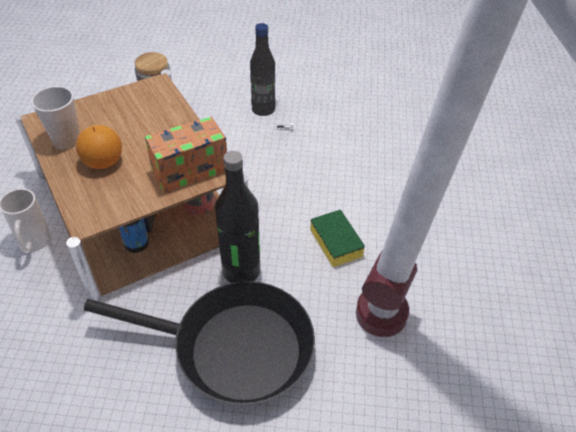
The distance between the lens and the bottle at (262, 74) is 1413 mm.
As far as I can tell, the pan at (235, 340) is 1083 mm from the camera.
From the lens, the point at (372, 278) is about 1006 mm away.
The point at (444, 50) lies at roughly 1710 mm from the camera.
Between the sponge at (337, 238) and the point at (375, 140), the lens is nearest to the sponge at (337, 238).
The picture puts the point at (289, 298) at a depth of 1101 mm.
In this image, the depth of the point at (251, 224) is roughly 1050 mm.
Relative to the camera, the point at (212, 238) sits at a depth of 1234 mm.
